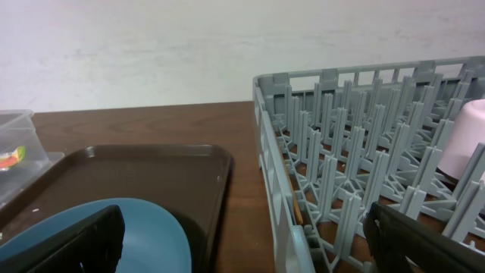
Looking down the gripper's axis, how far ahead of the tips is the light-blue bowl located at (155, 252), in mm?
113 millimeters.
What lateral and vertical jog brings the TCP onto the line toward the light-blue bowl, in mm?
91 millimeters to the left, 152 millimeters down.
